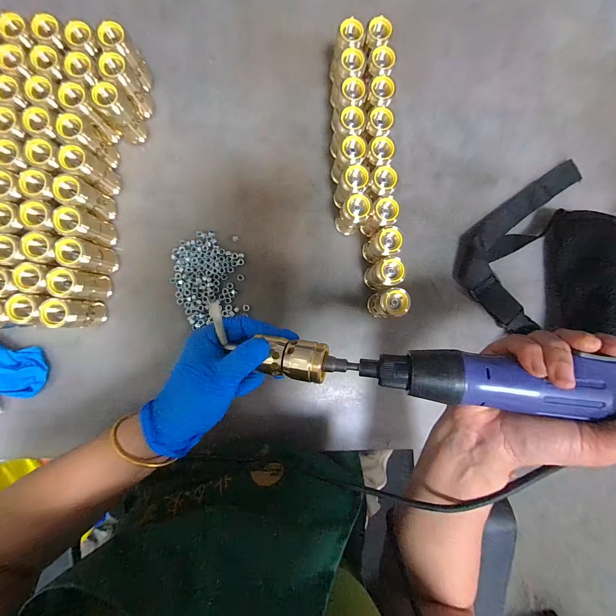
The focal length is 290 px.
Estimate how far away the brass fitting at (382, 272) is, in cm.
34.1
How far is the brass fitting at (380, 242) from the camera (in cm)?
34.0
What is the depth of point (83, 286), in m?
0.307
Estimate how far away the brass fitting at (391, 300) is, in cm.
34.2
